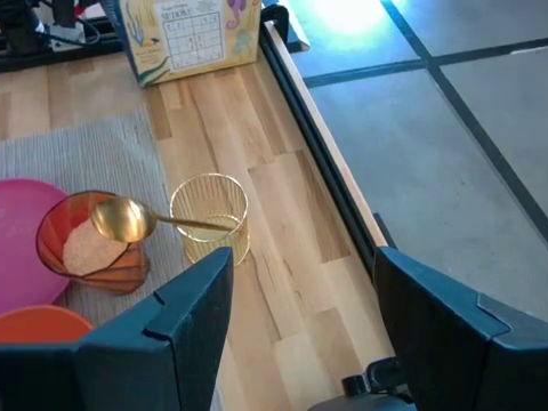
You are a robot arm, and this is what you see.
Input: If the photo were flipped vertically, which side would the orange cup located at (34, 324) be on, right or left?
Output: left
Input: If a pan meant to centre the orange cup went the wrong way, which edge of the view would the orange cup drift toward, right or left?
Output: left
